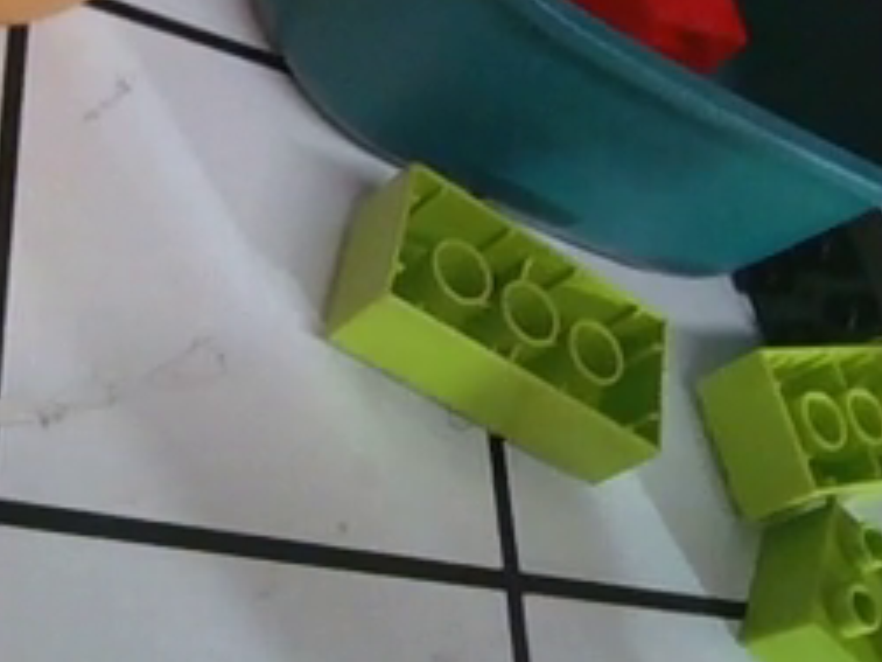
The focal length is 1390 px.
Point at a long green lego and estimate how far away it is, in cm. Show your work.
Position in the image: (456, 302)
Edge pixels: (349, 240), (659, 410)
Size in pixels = √((659 − 349)² + (410 − 240)²) = 354 px
Actual size ≈ 6.7 cm
Distance from the camera = focal length × actual size / size in pixels = 1390 × 6.7 / 354 = 26.3 cm
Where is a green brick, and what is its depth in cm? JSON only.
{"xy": [845, 611], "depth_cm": 26.3}
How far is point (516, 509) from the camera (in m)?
0.258
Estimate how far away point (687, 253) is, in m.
0.295
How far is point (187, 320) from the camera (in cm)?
23.6
